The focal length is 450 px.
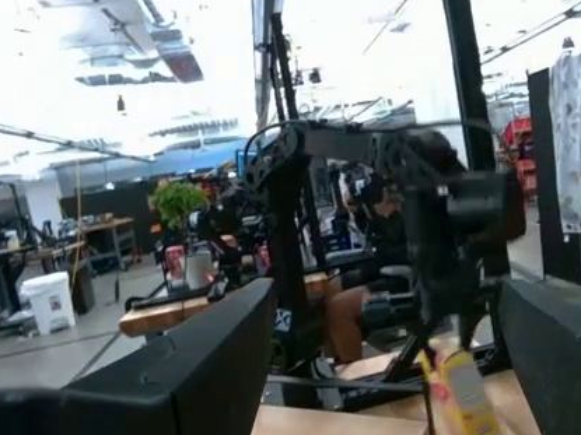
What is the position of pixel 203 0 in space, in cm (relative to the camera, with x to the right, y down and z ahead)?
(-78.3, -200.1, 433.0)

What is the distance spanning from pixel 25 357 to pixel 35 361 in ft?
0.711

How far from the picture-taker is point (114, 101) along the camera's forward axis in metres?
5.457

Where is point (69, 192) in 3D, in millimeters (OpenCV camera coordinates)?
(-2478, -282, 5512)

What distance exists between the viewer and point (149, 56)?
499.9 centimetres

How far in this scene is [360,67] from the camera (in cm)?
502.4

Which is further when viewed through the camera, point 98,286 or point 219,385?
point 98,286

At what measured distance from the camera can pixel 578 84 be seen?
303.9 centimetres

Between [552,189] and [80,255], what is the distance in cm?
501.7

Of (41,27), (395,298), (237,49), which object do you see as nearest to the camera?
(395,298)

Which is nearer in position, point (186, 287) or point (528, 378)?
point (528, 378)

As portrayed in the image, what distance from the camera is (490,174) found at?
17.82 inches

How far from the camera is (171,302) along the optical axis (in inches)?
73.31

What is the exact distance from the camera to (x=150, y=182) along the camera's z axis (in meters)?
5.620

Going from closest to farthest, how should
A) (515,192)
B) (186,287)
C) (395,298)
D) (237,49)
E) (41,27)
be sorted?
(515,192)
(395,298)
(186,287)
(41,27)
(237,49)

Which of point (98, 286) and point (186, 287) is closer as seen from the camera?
point (186, 287)

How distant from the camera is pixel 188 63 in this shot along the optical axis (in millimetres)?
5187

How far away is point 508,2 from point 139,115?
411.6cm

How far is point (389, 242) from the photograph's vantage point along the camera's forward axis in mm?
1916

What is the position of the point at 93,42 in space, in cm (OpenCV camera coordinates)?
(-193.6, -173.8, 480.4)

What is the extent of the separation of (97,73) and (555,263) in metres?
5.013

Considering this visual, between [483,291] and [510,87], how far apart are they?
4.487 meters

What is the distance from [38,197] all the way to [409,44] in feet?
14.616
